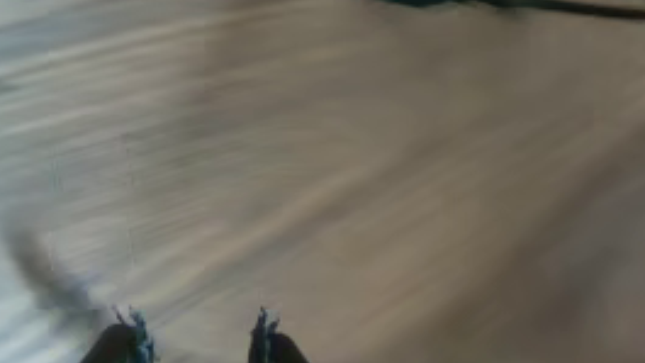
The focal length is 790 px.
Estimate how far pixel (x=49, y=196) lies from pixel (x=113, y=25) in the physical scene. 6.1 centimeters.
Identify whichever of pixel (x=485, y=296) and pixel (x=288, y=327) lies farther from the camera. Pixel (x=485, y=296).
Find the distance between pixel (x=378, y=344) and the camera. 36.0 centimeters.
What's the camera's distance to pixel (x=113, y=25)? 25.7 centimeters.
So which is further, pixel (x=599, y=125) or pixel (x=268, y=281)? Pixel (x=599, y=125).
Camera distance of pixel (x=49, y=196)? 25.7 centimeters.
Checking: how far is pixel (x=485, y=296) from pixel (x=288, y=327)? 11.1 centimeters.
